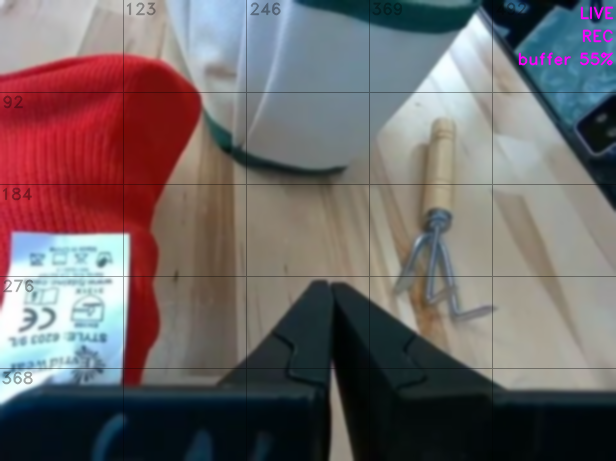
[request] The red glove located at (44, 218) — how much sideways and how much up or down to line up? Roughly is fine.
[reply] 7 cm to the left / 2 cm up.
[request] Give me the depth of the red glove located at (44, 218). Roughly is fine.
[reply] 11 cm.
